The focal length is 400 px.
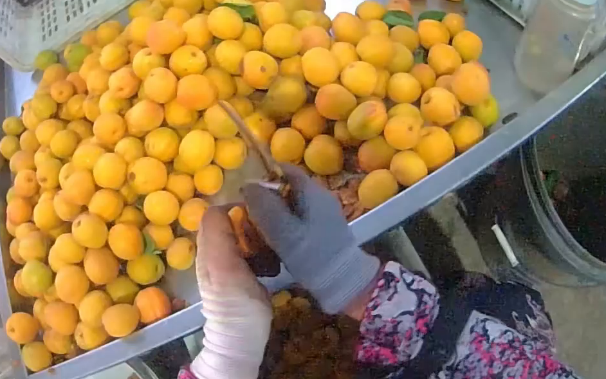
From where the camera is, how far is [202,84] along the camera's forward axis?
0.437 metres

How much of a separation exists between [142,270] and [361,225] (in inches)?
10.16

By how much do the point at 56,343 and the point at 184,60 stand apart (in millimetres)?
399

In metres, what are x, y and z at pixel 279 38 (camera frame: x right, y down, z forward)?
(-0.022, -0.176, 0.440)

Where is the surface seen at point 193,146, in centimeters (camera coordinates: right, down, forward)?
(-12.6, -5.1, 44.5)

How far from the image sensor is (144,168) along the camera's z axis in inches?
17.04

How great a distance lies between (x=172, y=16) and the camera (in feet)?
1.612

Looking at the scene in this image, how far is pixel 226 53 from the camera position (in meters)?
0.455

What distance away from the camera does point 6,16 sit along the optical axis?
59.8cm

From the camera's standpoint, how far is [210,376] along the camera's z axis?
0.887 ft

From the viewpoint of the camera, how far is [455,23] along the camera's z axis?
0.485 meters

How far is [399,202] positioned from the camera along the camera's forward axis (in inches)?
15.63

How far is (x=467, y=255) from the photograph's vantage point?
0.758 metres

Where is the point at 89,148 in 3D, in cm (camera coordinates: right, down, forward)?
(-26.4, -5.2, 43.8)
